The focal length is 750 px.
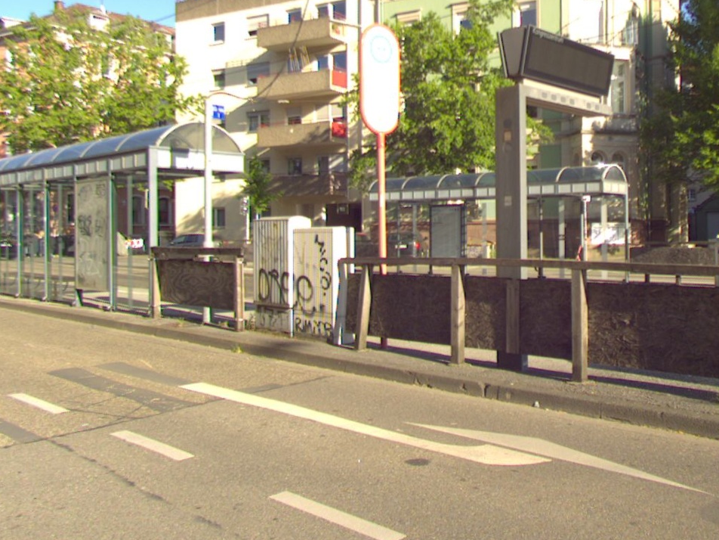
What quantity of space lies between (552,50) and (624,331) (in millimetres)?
2811

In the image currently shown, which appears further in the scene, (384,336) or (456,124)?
(456,124)

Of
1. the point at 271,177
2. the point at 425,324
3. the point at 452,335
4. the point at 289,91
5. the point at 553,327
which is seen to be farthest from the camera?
the point at 271,177

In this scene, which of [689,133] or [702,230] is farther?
[702,230]

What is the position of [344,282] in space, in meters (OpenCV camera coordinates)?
(-0.15, 0.14, 8.95)

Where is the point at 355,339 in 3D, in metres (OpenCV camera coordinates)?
(-0.02, 0.81, 9.15)

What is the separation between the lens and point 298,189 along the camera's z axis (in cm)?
4169

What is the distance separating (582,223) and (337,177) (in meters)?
22.9

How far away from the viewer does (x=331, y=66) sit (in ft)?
139

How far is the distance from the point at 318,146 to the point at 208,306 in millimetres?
31765

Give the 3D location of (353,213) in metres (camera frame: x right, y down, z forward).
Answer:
(-0.29, -3.48, 48.30)

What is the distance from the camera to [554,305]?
6.55 meters

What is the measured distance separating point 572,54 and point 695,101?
26.8 meters

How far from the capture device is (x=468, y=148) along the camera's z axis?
111 feet

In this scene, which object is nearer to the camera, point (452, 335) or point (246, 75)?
point (452, 335)

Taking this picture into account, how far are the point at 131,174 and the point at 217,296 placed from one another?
375cm

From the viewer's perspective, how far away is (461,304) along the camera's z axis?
7.30 meters

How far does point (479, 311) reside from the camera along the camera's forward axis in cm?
729

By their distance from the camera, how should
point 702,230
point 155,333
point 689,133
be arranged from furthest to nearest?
point 702,230, point 689,133, point 155,333

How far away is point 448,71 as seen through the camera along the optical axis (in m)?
31.4

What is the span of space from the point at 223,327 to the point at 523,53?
572cm

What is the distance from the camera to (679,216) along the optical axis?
38.6 metres

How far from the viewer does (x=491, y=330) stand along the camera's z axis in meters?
7.10
